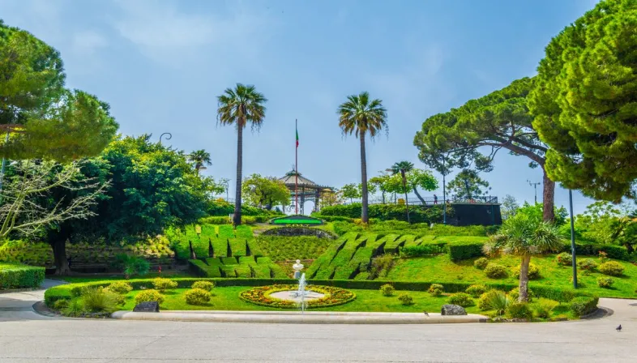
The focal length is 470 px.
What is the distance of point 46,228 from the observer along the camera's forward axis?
84.4 feet

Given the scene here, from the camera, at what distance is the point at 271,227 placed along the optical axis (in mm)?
40688

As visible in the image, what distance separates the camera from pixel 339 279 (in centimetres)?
2312

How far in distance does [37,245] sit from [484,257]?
2838 centimetres

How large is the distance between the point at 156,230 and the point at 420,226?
2288cm

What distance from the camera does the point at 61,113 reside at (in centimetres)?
1645

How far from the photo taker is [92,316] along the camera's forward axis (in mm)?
14492

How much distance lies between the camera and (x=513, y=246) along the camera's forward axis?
17812mm

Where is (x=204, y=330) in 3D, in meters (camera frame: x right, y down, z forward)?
(-2.82, 3.68, 11.58)

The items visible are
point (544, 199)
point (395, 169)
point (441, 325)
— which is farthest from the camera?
point (395, 169)

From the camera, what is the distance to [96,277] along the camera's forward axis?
88.5 ft

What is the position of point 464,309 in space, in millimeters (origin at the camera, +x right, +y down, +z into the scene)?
(5191, 4530, 16609)

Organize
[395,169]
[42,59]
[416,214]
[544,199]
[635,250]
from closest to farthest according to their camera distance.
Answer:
[42,59], [635,250], [544,199], [416,214], [395,169]

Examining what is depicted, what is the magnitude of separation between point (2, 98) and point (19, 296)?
833 cm

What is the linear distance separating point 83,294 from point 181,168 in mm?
18351

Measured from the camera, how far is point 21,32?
16.0m

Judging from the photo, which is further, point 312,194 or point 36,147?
point 312,194

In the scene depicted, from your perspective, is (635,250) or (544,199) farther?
(544,199)

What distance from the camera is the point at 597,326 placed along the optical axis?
46.0 ft

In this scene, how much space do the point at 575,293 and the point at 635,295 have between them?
5805mm

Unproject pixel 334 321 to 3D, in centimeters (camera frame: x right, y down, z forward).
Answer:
(49, 432, 1448)

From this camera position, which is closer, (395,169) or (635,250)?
(635,250)

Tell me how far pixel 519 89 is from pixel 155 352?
34030 mm
